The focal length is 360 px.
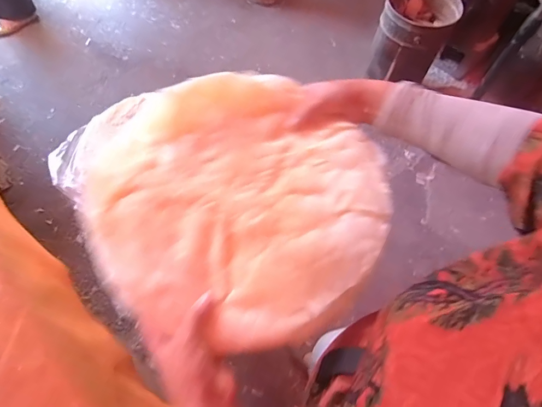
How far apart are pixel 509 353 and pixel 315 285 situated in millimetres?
199

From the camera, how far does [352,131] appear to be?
19.33 inches

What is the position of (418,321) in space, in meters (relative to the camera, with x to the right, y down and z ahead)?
(0.112, 0.090, 0.280)

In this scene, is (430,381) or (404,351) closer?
(430,381)

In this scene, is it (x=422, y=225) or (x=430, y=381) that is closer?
(x=430, y=381)

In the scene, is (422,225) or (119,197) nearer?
(119,197)

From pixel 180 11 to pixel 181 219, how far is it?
1.901 metres

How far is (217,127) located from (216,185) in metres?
0.092

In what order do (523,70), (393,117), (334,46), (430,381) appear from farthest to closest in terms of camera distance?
(334,46) → (523,70) → (393,117) → (430,381)

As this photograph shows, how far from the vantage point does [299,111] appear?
0.510 metres

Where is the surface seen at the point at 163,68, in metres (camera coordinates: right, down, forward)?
(-0.533, -0.667, 1.763)

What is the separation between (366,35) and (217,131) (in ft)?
6.398

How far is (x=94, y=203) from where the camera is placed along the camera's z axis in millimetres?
407

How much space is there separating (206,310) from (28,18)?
2.191m

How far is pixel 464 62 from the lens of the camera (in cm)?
184.7

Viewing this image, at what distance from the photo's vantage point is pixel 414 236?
1.439 metres

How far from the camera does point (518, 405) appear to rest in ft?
0.622

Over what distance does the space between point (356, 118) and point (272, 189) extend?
0.167 meters

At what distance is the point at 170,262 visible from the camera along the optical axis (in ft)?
1.308

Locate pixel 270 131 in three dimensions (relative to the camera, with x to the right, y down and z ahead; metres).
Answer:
(-0.002, -0.102, 0.509)

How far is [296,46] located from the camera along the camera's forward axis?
2015mm

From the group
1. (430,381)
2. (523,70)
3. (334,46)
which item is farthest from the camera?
(334,46)

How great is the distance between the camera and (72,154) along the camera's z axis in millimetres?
898
